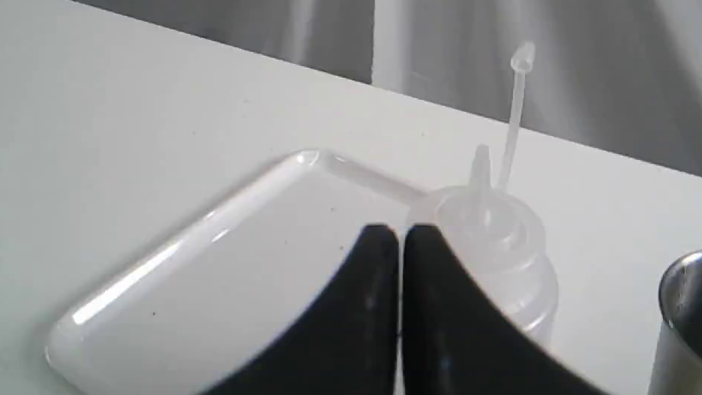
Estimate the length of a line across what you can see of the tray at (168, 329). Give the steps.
True size: about 27.2 cm
Opposite edges: (80, 390), (384, 176)
Size in pixels = sqrt((384 - 80)^2 + (390 - 176)^2) = 372 px
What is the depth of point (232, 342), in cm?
40.9
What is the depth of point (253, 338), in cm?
41.3
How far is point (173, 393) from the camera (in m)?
0.375
